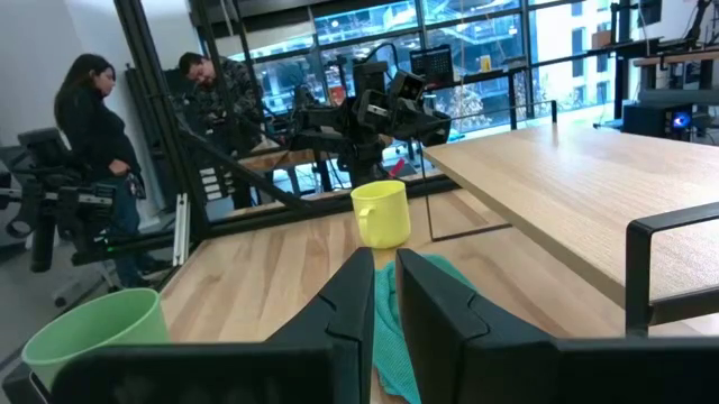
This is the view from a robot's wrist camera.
- how to center the jaws on the green cup near [116, 320]? left or right, up or down, how much
(Unit: cm) A rough figure will do.
= left: 21, down: 14
- How far ahead of your fingertips is the green cup near [116, 320], counting only the way the gripper faces? (Unit: cm) A rough figure will do. Just the number.
= 15
- How much does the wrist need to advance for the fingertips to be even with the yellow mug near [380, 207]? (Unit: cm) A rough figure will do. Just the number.
= 41
- After going 7 centimetres forward, am I still short of the teal cloth near [390, 355]? Answer yes or no.
= Yes.
